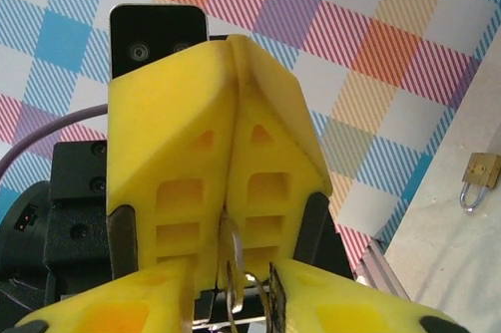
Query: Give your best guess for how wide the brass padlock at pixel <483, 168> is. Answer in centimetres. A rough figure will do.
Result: 4 centimetres
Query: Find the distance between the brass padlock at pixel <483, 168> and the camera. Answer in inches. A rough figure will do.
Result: 18 inches
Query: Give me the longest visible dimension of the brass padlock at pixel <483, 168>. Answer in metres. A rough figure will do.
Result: 0.07 metres
